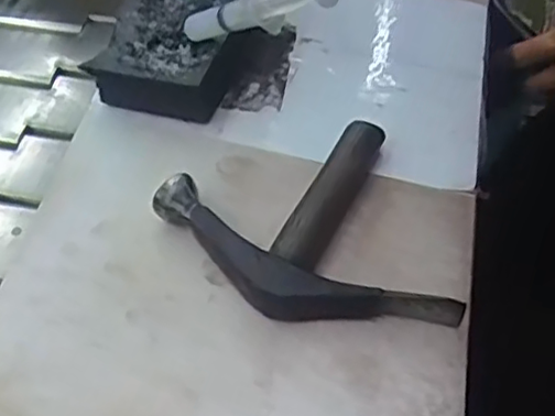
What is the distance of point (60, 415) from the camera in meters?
0.346

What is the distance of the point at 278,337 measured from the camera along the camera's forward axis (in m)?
0.369

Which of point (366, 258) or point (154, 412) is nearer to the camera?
point (154, 412)

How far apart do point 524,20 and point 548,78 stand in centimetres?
5.0

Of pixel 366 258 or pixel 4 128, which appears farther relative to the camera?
pixel 4 128

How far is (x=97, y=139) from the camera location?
0.455m

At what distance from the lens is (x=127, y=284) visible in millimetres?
388

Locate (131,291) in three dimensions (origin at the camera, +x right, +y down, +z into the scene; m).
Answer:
(-0.079, 0.045, 0.385)

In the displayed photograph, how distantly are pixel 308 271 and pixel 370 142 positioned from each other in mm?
96

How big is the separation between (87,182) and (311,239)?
0.147 metres

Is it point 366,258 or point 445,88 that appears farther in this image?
point 445,88

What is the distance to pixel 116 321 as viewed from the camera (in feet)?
1.228

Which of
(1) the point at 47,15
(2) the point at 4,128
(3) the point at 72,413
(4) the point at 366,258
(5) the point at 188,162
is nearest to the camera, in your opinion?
(3) the point at 72,413

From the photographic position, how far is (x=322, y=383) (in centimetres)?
35.7

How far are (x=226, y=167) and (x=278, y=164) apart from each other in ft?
0.104

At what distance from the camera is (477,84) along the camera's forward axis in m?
0.466

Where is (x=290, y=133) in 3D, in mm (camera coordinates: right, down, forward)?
(8, -46, 447)

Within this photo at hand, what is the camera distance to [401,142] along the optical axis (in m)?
0.435

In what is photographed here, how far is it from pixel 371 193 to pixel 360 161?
23mm

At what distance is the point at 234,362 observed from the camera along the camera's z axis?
36.2cm

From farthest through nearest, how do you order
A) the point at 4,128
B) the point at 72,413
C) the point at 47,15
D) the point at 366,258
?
the point at 47,15 → the point at 4,128 → the point at 366,258 → the point at 72,413

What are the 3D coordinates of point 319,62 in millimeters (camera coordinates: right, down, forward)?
(28, -98, 479)

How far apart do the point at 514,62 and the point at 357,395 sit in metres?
0.324
